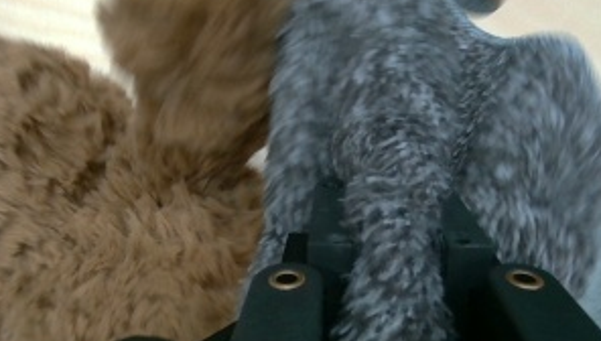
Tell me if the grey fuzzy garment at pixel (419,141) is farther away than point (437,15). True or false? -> false
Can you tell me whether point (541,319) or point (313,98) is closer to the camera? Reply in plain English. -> point (541,319)
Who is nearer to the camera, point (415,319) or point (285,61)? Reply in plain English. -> It's point (415,319).
